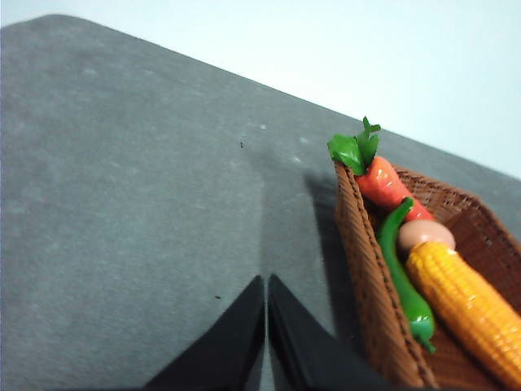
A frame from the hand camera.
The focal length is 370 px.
Question: If the orange-yellow corn were dragged vertically to the bottom of the photo, would the bottom-left quarter contain it?
Answer: No.

Question: To set a cup down right next to the green chili pepper at pixel x=417, y=309, which side of the image should it go on, right or left?
Answer: Right.

Question: If the arm reached for the image centre instead of the orange-yellow corn, which way would it be off from the orange-yellow corn, left or right?
Answer: Left.

Question: Is the strip of image to the left of the green chili pepper at pixel x=417, y=309 narrower than the strip to its right?
Answer: No.

